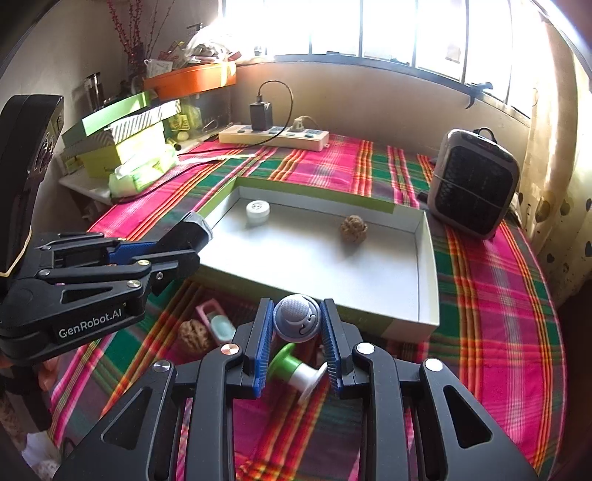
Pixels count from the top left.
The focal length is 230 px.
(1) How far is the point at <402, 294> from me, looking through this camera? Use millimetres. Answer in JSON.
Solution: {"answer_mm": 192}
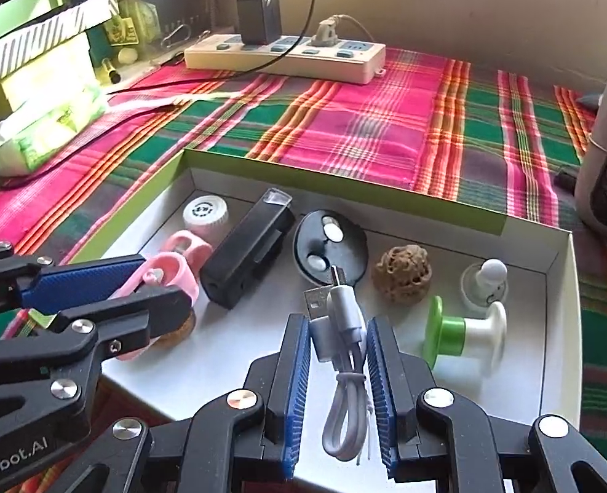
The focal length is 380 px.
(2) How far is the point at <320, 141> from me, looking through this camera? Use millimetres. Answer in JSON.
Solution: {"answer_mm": 288}
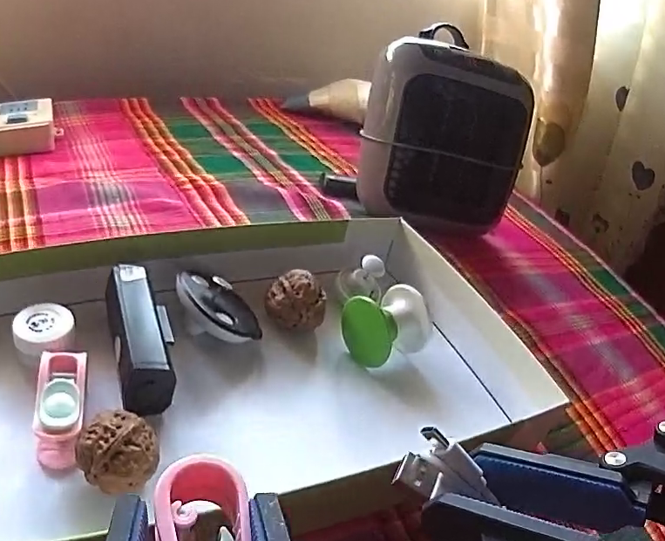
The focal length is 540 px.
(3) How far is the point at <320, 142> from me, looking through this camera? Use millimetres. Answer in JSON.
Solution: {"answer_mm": 505}
